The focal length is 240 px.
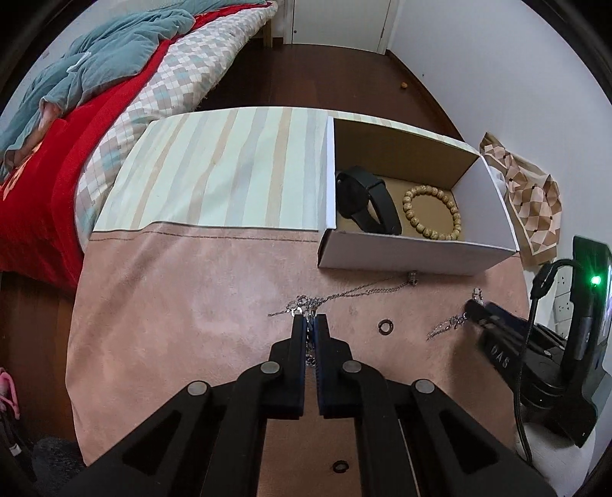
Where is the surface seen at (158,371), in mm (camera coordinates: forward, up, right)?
(158, -98, -131)

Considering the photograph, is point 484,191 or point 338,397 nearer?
point 338,397

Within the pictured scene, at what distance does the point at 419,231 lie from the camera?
22.7 cm

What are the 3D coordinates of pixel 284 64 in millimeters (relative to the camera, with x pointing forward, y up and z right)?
(1215, 1364, -164)

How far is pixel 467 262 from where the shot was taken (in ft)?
0.596

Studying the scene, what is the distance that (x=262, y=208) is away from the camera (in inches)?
8.87

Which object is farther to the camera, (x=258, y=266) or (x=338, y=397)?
(x=258, y=266)

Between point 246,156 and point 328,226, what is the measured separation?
169mm

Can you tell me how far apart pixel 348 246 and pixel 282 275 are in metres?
0.068

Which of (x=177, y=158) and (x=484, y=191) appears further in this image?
(x=177, y=158)

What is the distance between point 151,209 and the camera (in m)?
0.215

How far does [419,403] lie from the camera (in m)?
0.061

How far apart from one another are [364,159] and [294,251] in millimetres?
125

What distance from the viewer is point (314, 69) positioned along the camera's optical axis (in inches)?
47.34

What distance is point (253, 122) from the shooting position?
10.89 inches

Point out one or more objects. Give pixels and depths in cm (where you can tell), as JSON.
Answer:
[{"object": "open white cardboard box", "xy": [402, 254], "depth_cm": 17.2}, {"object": "black watch", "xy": [363, 199], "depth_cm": 19.2}, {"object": "thin silver necklace", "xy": [344, 296]}, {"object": "striped cloth", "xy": [222, 168], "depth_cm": 23.9}, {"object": "wooden bead bracelet", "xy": [432, 212]}, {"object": "black ring", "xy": [385, 327]}]

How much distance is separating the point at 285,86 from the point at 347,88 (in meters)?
0.366

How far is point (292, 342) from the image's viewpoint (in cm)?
10.4
